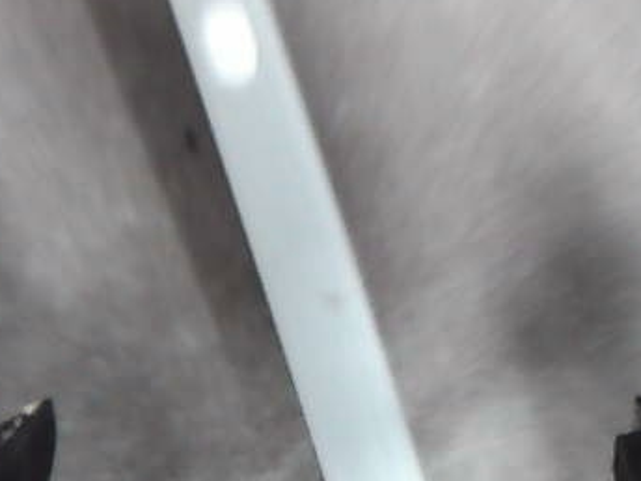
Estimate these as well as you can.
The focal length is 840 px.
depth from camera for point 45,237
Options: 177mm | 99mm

177mm

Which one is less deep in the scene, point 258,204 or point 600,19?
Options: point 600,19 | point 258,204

point 258,204

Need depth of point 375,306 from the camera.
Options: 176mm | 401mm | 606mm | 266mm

176mm

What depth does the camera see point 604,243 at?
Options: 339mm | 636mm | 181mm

181mm

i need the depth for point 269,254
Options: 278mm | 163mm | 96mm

163mm

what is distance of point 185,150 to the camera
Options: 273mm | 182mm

182mm

